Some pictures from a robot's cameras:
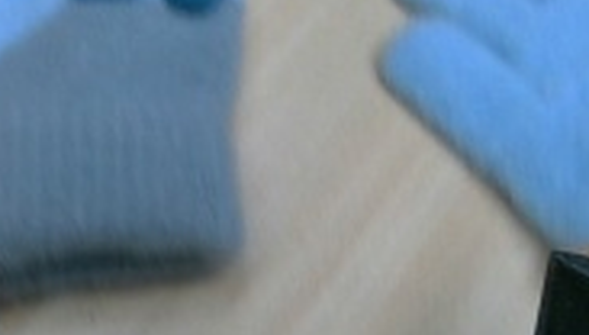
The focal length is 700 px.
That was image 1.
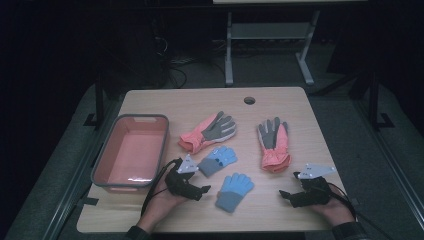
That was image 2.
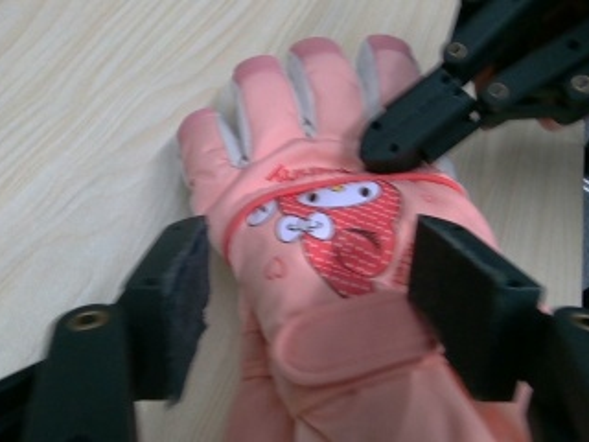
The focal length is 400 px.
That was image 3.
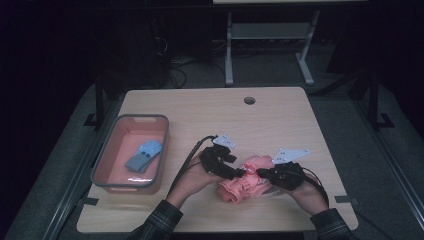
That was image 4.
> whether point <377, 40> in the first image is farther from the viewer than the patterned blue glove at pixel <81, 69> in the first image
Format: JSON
{"result": true}
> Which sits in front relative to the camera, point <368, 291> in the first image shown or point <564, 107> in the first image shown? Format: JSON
{"result": "point <368, 291> in the first image shown"}
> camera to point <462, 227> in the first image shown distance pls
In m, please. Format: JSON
{"result_m": 0.146}
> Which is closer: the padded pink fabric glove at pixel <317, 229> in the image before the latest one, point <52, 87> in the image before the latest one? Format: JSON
{"result": "padded pink fabric glove at pixel <317, 229> in the image before the latest one"}
